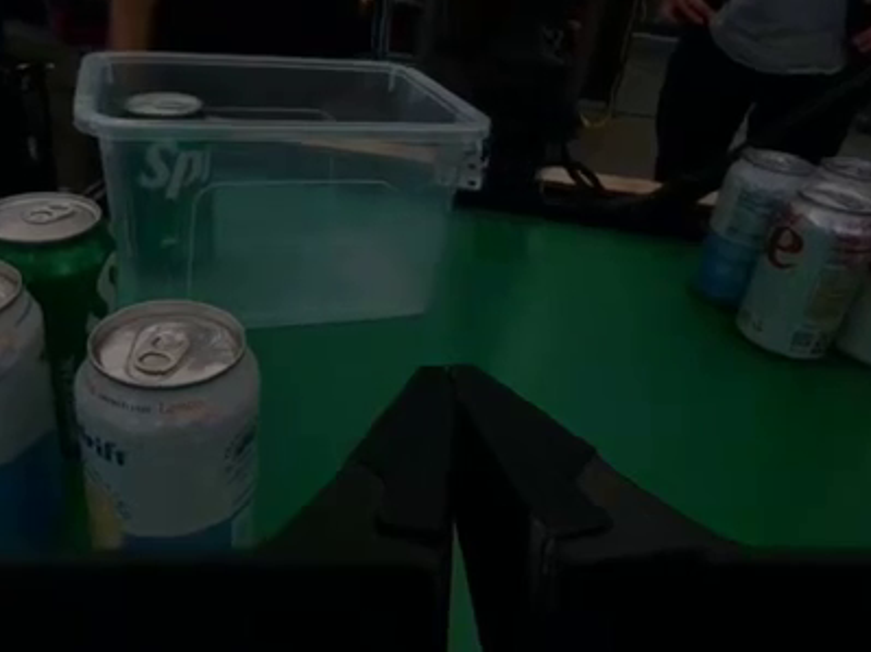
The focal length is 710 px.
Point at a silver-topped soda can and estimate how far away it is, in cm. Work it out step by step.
Pixel: (767, 175)
Edges: (702, 292), (780, 154)
Size in the image = √((780 - 702)² + (292 - 154)²) = 159 px
Physical size ≈ 12.5 cm
Distance = focal length × physical size / size in the image = 710 × 12.5 / 159 = 55.8 cm
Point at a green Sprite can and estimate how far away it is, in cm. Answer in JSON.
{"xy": [38, 230], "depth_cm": 31.7}
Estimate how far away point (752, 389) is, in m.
0.48
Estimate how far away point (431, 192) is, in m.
0.47
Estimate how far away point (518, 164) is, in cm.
71.2
